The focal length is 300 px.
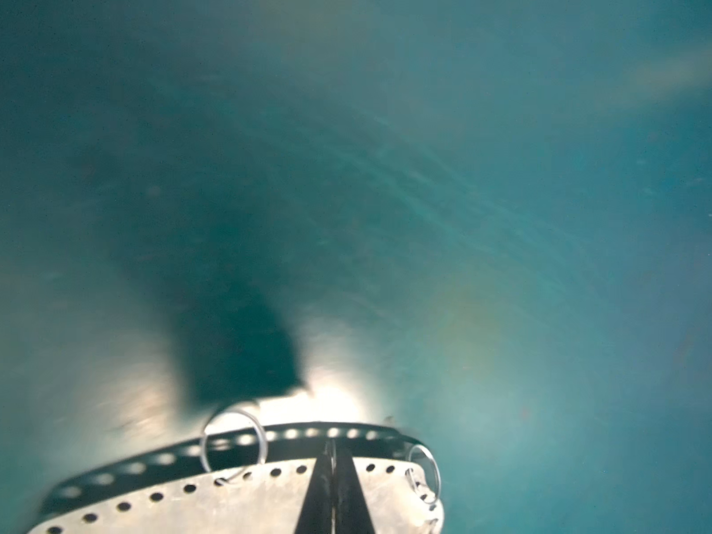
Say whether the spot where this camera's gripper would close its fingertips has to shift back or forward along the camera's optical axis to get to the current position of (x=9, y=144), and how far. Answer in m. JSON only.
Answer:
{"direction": "back", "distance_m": 0.019}

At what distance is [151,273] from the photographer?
0.279 feet

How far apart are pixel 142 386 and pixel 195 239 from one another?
4.8 centimetres

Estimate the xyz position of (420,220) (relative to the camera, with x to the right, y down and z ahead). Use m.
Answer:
(0.024, -0.016, 0.119)

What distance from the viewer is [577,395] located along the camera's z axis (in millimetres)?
178

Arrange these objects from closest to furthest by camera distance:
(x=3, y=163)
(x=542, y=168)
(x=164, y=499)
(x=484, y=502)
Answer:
1. (x=3, y=163)
2. (x=164, y=499)
3. (x=542, y=168)
4. (x=484, y=502)

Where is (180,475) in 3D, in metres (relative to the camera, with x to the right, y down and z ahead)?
(-0.063, 0.070, 0.097)

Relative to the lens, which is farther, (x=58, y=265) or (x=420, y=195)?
(x=420, y=195)

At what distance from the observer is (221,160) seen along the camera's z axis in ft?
0.291

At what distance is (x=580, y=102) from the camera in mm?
139

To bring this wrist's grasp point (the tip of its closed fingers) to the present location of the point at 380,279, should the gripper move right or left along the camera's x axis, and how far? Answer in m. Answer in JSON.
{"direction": "right", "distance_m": 0.017}

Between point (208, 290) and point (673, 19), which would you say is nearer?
point (208, 290)

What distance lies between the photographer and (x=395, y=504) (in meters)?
0.134

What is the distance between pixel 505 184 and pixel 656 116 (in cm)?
8.9

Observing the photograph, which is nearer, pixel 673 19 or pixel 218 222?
pixel 218 222

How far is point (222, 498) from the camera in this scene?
0.335ft

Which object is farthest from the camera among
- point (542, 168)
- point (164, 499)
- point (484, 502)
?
point (484, 502)

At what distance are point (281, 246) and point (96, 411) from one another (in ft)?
0.249

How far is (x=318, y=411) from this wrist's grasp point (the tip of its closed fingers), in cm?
2.7

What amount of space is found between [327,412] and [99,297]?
0.282 ft

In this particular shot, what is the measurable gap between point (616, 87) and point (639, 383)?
6.50 inches

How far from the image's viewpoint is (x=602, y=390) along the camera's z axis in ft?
0.611

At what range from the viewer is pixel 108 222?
79 mm

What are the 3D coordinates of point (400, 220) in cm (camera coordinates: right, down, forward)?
(1.6, -1.6, 11.5)

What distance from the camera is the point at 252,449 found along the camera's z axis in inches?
4.16

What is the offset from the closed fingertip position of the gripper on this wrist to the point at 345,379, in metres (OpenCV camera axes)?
(0.004, -0.017, 0.028)

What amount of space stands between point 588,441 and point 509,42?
0.212 meters
